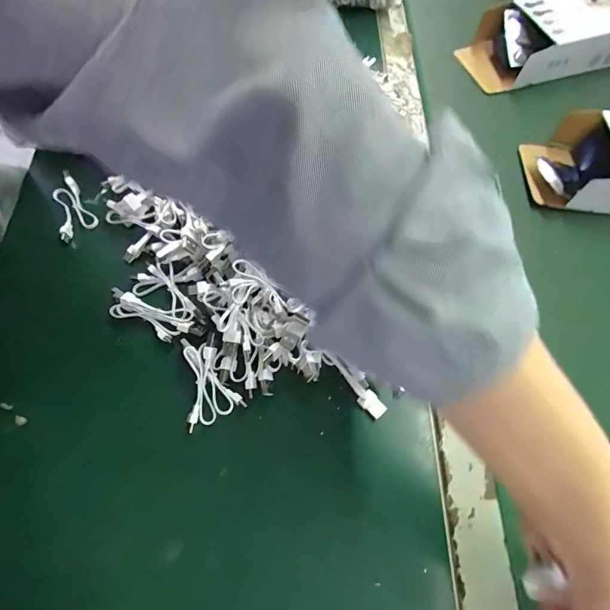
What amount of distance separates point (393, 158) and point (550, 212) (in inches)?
13.32

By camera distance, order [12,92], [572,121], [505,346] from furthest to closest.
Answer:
[572,121] → [12,92] → [505,346]

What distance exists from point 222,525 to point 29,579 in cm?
14.8

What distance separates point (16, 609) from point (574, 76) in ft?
2.655

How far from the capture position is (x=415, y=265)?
13.7cm

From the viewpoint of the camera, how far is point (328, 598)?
0.332 meters

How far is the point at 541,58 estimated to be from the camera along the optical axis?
18.11 inches

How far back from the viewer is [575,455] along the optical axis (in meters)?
0.132

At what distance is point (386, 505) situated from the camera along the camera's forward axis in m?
0.359

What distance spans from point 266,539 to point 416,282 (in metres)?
0.333

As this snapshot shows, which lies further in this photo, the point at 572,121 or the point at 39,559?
the point at 572,121

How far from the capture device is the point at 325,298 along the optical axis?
0.173 metres

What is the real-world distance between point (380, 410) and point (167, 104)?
9.58 inches

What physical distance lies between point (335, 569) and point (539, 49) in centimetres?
61.5

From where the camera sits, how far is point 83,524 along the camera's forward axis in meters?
0.328

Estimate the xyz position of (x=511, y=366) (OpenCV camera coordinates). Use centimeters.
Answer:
(8.0, 2.4, 13.9)

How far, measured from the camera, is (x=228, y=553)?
346mm

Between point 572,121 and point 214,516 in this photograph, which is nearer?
point 214,516

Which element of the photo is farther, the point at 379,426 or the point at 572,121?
the point at 572,121

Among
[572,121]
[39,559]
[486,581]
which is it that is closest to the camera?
[486,581]

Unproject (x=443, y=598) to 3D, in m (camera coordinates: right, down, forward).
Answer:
(0.127, 0.269, 0.318)

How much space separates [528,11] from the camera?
0.464 m

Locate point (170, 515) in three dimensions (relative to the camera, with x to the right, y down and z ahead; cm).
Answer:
(-12.5, 20.0, 35.1)
